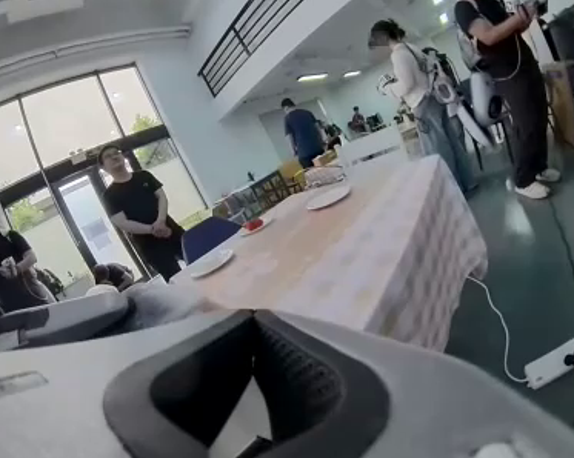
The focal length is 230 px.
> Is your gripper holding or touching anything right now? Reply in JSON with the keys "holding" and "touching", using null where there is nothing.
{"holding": null, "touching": null}
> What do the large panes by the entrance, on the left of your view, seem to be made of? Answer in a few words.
Clear glass
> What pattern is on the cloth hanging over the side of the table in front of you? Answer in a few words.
A checked pattern
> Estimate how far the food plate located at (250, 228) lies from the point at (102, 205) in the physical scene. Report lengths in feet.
13.2 feet
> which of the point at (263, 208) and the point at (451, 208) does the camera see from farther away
the point at (263, 208)
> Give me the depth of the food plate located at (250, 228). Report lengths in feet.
2.7 feet
